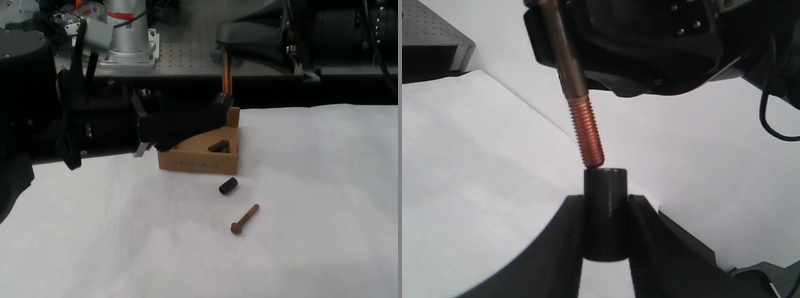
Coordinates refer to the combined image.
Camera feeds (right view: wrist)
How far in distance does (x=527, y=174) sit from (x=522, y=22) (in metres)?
0.38

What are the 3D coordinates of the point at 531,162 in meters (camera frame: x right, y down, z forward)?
(-0.145, 0.056, 0.632)

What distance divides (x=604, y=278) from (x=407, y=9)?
2.399ft

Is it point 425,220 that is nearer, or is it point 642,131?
point 425,220

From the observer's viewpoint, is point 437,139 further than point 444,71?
No

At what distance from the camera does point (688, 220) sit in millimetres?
774

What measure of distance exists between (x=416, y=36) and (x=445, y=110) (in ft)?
0.60

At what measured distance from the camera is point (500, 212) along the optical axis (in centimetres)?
48.4

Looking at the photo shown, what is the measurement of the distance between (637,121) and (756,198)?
320mm

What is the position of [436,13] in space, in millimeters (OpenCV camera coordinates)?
(-425, -313, 797)

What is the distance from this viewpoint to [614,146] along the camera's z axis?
0.77 metres

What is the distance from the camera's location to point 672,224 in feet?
2.52

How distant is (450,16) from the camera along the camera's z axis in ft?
2.60

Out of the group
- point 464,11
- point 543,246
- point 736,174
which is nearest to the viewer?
point 543,246

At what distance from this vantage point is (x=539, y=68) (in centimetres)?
76.9

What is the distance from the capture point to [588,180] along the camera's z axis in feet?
0.37

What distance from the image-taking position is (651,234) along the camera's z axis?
86 millimetres
